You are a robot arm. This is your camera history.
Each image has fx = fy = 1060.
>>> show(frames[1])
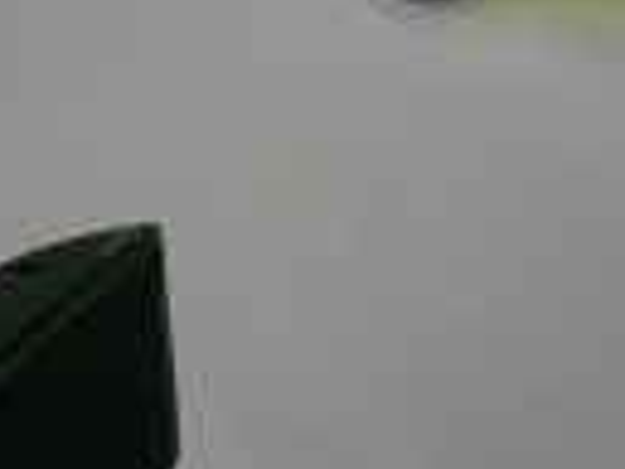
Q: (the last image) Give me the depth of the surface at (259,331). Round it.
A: 10 in
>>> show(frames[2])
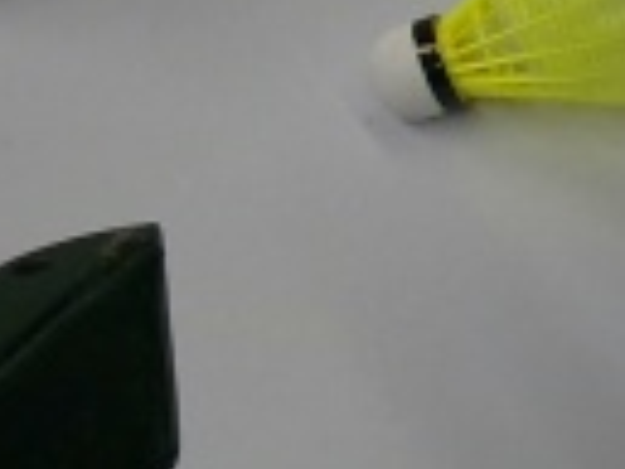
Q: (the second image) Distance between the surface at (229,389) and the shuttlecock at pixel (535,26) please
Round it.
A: 5 in
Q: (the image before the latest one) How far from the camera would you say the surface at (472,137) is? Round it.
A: 11 in
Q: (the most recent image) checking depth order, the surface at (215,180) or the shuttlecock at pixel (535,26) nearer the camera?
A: the shuttlecock at pixel (535,26)
